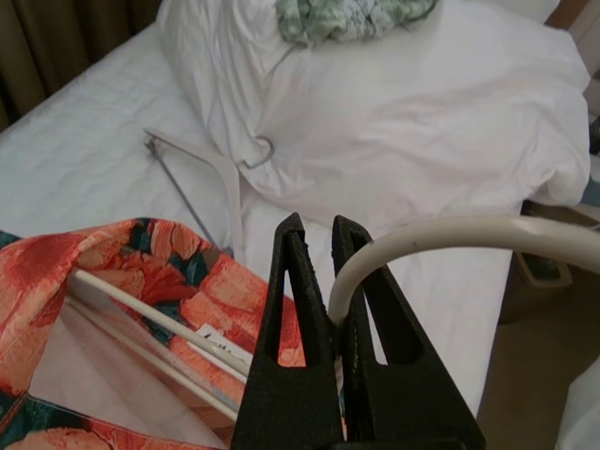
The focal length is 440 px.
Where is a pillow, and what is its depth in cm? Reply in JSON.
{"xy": [423, 121], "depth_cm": 90.0}
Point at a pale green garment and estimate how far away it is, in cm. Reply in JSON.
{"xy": [317, 21], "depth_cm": 83.6}
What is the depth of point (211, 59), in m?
1.04
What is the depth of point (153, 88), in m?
1.16
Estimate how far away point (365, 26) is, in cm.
82.3
